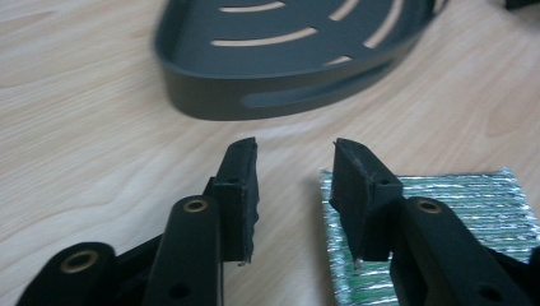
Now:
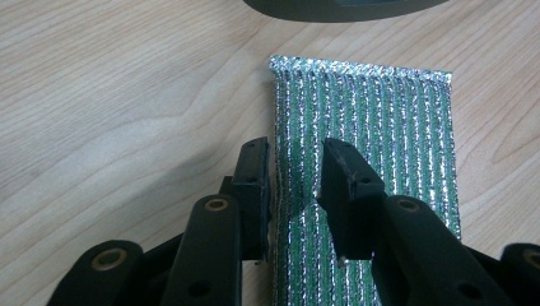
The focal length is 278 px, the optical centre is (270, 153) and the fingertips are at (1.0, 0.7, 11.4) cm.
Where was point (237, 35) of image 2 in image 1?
[167, 134]
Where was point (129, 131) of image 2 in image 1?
[57, 221]
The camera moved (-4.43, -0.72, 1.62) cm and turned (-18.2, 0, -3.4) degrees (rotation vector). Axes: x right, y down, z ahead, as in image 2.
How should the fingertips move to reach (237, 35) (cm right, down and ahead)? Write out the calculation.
Match in image 1: (167, 134)
Lens distortion: small
With the camera's turn undone = (167, 134) rotated by (18.2, 0, 3.4) degrees = (163, 33)
Shift in x = 163 - 237 = -74 px
Pixels from centre = 163 - 270 = -107 px
Depth = (focal length * move right - pixels from centre * move ahead) / shift = (278 * (-4.43) - (-107) * 1.62) / (-74) = (-1231.54 - (-173.34)) / (-74) = -1058.2 / (-74) = 14.3 cm
Right of the camera = (x - centre x) * depth / focal length = (237 - 270) * 14.3 / 278 = -1.7 cm
Down from the camera = (y - centre y) * depth / focal length = (35 - 153) * 14.3 / 278 = -6.1 cm
From the fingertips = (right, down, depth) - fingertips = (-1.7, -6.1, 14.3) - (1.0, 0.7, 11.4) = (-2.7, -6.8, 2.9) cm
Between the fingers? no
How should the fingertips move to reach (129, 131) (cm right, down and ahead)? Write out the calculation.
Match in image 1: (57, 221)
Lens distortion: small
With the camera's turn undone = (57, 221) rotated by (18.2, 0, 3.4) degrees = (60, 119)
Shift in x = 60 - 129 = -69 px
Pixels from centre = 60 - 270 = -210 px
Depth = (focal length * move right - pixels from centre * move ahead) / shift = (278 * (-4.43) - (-210) * 1.62) / (-69) = (-1231.54 - (-340.2)) / (-69) = -891.34 / (-69) = 12.9 cm
Right of the camera = (x - centre x) * depth / focal length = (129 - 270) * 12.9 / 278 = -6.5 cm
Down from the camera = (y - centre y) * depth / focal length = (131 - 153) * 12.9 / 278 = -1.0 cm
From the fingertips = (right, down, depth) - fingertips = (-6.5, -1.0, 12.9) - (1.0, 0.7, 11.4) = (-7.5, -1.7, 1.5) cm
Between the fingers? no
